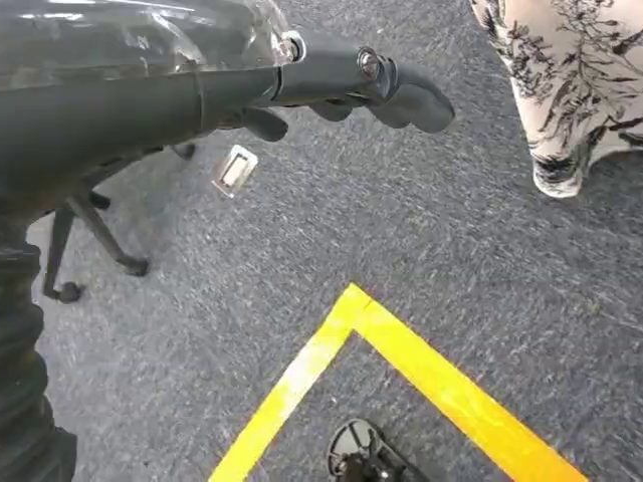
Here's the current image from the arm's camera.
Compared with the patterned cloth at (634, 80), the spot at pixel (391, 269) is farther from the lens by 211 millimeters.
The camera's distance to the spot at pixel (572, 280) comes out to 405 millimeters.
The z-distance from the camera to the spot at pixel (458, 301) is 464 millimeters.
For the spot at pixel (69, 358) versus the spot at pixel (310, 433), closer to the camera is the spot at pixel (310, 433).
